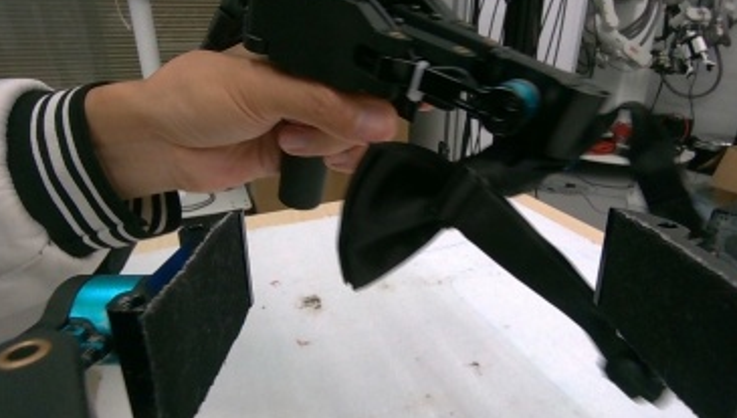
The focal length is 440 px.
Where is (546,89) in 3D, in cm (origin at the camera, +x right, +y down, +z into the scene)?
(5.7, -3.8, 13.9)

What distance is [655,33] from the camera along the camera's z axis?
256.3 cm

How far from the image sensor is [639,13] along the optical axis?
8.307ft

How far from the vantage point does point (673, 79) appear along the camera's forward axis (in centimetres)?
299.7

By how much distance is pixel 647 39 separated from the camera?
8.321 feet

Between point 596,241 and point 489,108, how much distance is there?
0.457m

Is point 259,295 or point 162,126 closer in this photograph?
point 162,126

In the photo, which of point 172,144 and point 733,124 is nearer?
point 172,144

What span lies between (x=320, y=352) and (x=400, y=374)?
6.7 centimetres

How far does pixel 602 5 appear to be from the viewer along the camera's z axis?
93.51 inches

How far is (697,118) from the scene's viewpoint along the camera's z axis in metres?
2.916

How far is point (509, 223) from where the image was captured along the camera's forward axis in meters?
0.124

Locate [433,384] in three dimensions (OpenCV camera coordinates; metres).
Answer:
(0.047, 0.127, 0.313)

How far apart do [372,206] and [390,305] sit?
0.294 metres

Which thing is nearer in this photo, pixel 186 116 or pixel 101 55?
pixel 186 116

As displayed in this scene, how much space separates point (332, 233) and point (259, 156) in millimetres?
337

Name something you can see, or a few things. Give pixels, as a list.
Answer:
- bow tie (425, 202)

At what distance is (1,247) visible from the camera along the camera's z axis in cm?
18.7
